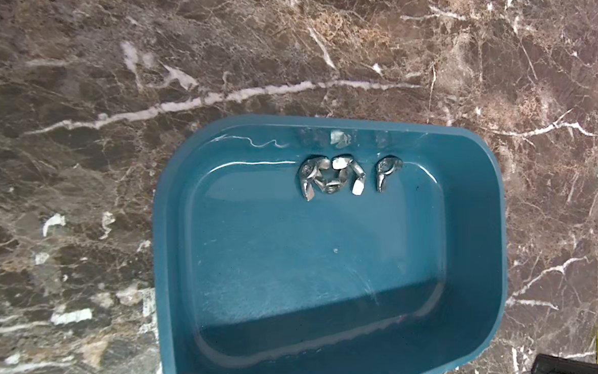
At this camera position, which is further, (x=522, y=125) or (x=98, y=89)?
(x=522, y=125)

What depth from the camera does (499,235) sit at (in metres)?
0.24

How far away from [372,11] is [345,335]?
253 millimetres

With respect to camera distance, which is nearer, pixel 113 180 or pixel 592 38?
pixel 113 180

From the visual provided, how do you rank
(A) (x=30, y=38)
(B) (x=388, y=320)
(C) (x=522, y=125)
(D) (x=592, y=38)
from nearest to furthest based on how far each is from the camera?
(A) (x=30, y=38), (B) (x=388, y=320), (C) (x=522, y=125), (D) (x=592, y=38)

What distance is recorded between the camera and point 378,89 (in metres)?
0.29

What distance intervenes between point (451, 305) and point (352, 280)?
0.315 feet

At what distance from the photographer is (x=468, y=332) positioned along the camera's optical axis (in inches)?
9.93

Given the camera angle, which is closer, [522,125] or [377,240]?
[377,240]

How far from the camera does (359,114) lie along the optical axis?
0.925ft

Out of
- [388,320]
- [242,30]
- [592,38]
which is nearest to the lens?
[242,30]

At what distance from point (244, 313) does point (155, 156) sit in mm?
112

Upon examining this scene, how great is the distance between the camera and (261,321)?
24.7cm

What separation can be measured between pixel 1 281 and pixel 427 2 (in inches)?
14.13

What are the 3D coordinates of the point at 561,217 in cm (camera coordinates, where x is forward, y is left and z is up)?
(36.8, -32.4, -3.5)

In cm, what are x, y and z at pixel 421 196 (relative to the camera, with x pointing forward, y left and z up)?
(29.5, -11.2, -0.8)

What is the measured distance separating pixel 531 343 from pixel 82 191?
1.438 feet

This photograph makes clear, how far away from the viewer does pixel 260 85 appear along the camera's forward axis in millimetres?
257

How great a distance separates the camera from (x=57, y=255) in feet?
0.72

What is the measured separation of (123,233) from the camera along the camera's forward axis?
229mm

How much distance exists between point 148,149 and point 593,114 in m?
0.52

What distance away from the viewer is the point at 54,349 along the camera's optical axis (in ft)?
0.71

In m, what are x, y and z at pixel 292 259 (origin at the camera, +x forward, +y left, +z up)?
(0.256, 0.003, -0.051)
